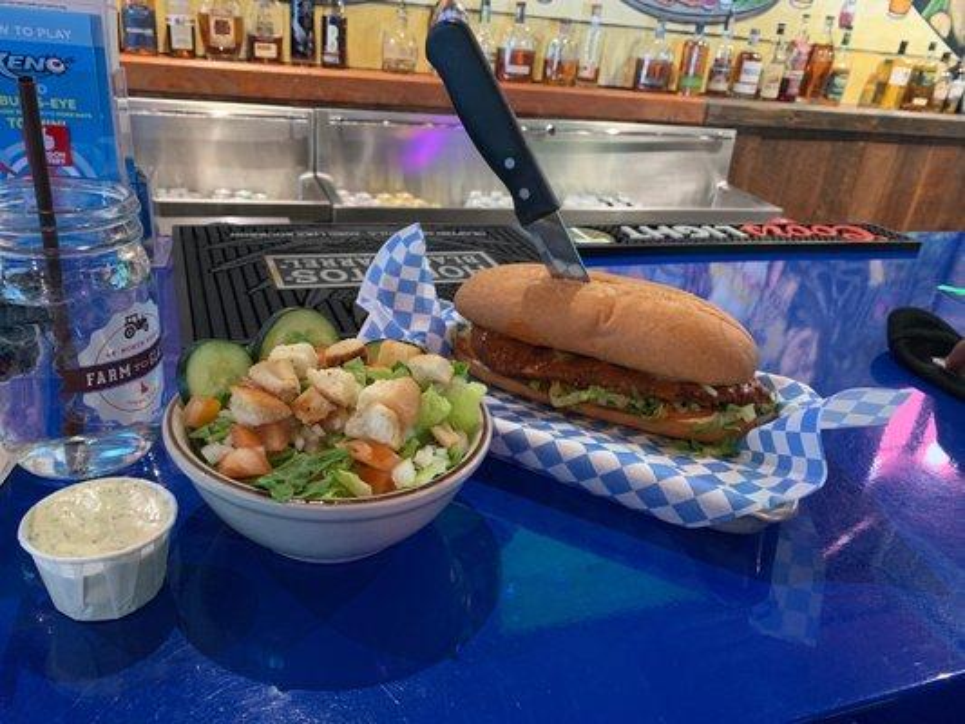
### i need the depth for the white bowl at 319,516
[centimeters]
I'd say 46.4 cm.

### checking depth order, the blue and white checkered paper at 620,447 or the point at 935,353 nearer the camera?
The blue and white checkered paper at 620,447 is nearer.

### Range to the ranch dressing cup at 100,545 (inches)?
Its depth is about 18.4 in.

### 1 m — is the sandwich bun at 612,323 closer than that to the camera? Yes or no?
yes

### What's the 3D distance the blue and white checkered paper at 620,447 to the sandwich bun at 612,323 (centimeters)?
Around 9.0 cm, point to point.

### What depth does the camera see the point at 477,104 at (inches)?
Looks like 24.2 in.

